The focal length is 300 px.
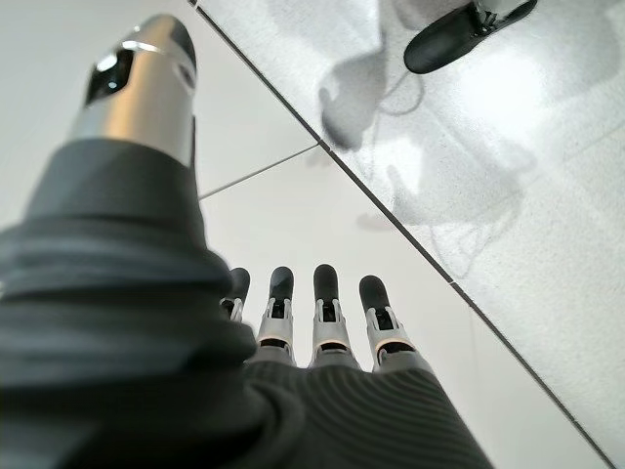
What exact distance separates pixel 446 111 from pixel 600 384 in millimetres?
620

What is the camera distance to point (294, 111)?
0.642 m

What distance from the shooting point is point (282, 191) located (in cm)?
37.3

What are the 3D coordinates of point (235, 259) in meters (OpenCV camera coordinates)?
(-0.047, 0.036, 0.256)

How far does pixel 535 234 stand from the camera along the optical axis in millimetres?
565

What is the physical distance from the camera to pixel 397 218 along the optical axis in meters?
0.648

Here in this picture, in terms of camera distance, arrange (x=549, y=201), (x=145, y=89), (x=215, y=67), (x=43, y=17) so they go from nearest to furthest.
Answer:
(x=145, y=89) → (x=43, y=17) → (x=215, y=67) → (x=549, y=201)

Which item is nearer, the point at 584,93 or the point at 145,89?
the point at 145,89

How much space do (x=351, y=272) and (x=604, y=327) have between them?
22.26 inches

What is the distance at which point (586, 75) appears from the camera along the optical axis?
0.462 meters

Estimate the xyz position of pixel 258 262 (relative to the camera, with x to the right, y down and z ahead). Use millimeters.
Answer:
(-30, 41, 272)

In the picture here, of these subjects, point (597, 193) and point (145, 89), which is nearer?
point (145, 89)

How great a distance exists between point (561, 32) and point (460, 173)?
234 mm

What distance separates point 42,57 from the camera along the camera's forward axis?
0.250 m

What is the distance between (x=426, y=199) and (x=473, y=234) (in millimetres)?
110

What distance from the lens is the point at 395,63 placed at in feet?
1.785

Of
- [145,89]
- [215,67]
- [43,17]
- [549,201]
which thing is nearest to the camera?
[145,89]

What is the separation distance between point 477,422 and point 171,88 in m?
0.446

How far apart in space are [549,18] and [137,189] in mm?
632

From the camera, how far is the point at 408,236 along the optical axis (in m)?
0.652

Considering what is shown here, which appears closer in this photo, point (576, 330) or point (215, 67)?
point (215, 67)

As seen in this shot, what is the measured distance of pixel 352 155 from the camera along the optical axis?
63.4 centimetres

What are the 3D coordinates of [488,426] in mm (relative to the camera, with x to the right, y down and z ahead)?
(226, 240, 362)
